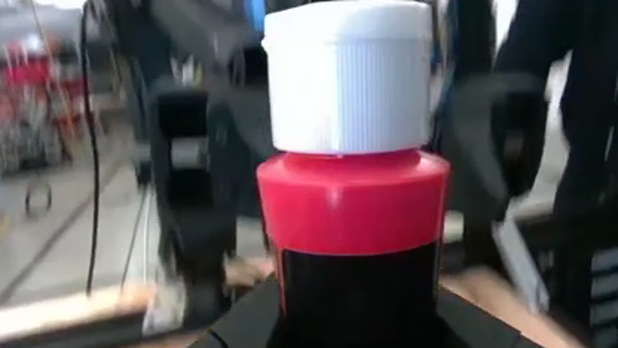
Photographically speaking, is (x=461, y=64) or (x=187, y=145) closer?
(x=187, y=145)

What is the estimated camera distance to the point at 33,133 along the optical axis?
4.453 metres

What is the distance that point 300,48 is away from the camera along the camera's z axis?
0.072 meters

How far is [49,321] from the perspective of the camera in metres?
0.646

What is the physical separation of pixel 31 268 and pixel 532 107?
3.505 meters

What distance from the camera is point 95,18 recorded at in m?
0.502

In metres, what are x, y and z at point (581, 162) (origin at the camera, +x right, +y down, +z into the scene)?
(0.409, -0.016, 0.723)

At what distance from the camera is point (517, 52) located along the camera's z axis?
0.745 metres

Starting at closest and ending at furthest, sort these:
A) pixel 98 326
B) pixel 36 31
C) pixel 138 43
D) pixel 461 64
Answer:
pixel 138 43 → pixel 461 64 → pixel 98 326 → pixel 36 31

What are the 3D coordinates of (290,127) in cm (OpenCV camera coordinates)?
(-0.3, -0.7, 7.6)

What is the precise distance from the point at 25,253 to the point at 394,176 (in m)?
3.927

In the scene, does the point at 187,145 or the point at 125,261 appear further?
the point at 125,261

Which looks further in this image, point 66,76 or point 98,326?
point 66,76

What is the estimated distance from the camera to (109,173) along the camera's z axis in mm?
5081

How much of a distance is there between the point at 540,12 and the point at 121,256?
2.936 meters

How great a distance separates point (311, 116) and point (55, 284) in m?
3.200

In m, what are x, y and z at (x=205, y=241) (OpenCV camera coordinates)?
(-0.120, 0.079, 0.555)

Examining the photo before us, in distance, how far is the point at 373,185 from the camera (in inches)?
2.77

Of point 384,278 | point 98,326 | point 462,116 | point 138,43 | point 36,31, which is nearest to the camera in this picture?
point 384,278

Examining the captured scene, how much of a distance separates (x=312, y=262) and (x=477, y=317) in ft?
0.098

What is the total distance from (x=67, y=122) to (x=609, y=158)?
4743 mm

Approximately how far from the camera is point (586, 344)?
458 millimetres

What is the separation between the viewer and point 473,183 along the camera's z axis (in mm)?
179
